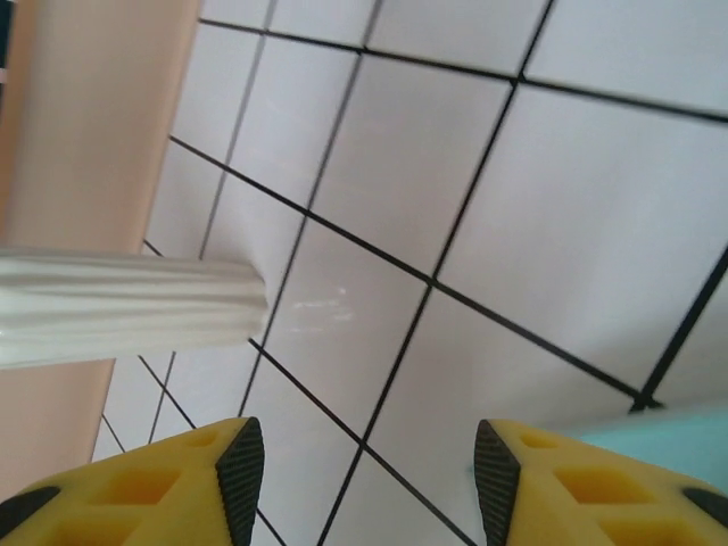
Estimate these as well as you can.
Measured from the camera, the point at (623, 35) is 7 inches away.
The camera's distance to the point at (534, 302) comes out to 8 inches.
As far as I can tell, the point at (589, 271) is 7 inches from the camera.
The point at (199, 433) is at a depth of 3 inches.
